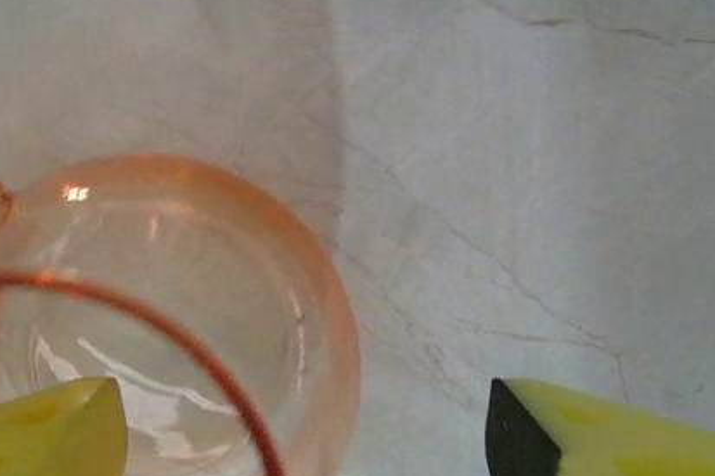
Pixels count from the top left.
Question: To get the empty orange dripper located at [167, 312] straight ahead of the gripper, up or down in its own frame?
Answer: Shift down.

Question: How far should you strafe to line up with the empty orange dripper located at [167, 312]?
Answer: Roughly 3.5 cm to the left.

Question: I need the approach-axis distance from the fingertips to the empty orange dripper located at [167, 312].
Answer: Close to 7.2 cm.

